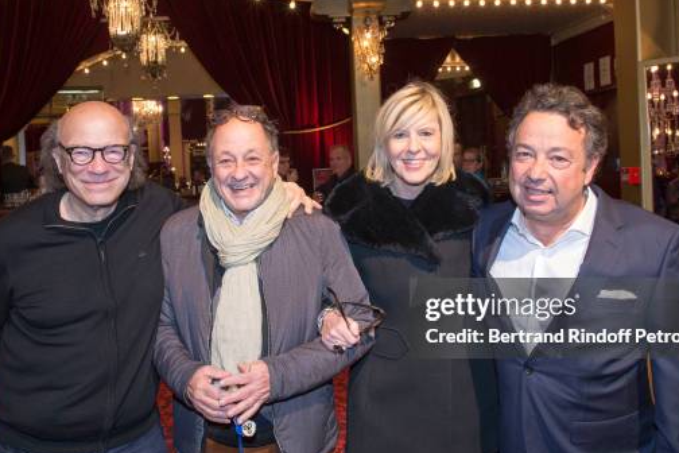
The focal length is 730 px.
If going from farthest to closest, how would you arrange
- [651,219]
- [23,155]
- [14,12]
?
[23,155] > [14,12] > [651,219]

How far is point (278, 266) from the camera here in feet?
6.43

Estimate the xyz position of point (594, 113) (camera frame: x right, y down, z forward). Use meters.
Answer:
(0.64, -0.28, 1.84)

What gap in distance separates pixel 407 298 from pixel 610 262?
603mm

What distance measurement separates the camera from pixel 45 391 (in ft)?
6.09

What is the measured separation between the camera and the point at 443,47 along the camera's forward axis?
37.7ft

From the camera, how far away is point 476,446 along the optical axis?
2.12 metres

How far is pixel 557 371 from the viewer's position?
1.78 m

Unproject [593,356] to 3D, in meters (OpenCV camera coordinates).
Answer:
(0.61, 0.31, 1.76)

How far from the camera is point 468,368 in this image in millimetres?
2117

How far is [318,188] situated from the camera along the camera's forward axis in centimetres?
864

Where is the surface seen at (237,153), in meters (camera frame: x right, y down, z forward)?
(-0.27, -0.20, 1.96)

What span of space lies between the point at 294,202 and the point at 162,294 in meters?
0.45

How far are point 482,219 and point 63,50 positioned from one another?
7.59 meters

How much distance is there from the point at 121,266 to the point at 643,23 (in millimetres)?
3285

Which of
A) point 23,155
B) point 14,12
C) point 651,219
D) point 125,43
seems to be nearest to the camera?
point 651,219

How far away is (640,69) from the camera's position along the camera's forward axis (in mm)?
3978

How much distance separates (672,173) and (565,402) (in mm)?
2518

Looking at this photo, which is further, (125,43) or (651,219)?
(125,43)

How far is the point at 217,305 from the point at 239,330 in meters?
0.09

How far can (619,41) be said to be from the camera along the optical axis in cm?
416

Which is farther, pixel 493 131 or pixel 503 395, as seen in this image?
pixel 493 131
